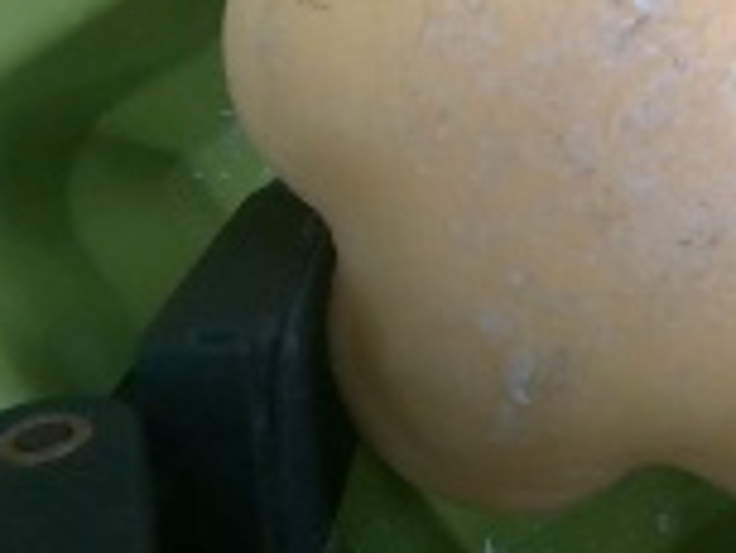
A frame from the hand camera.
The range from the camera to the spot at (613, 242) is 69 millimeters.
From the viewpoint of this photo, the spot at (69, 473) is 70 millimeters away.
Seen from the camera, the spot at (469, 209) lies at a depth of 71 millimeters.
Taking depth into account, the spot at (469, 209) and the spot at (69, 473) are 30 millimeters apart.
